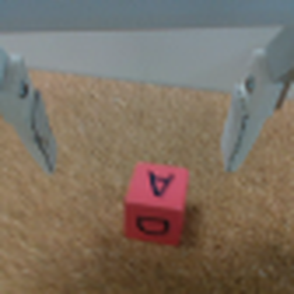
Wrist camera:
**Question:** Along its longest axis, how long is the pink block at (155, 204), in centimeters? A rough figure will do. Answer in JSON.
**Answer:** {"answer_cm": 4}

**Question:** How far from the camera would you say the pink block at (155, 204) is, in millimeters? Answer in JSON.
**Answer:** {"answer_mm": 208}

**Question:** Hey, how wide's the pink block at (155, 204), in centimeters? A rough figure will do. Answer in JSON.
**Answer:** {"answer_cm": 3}

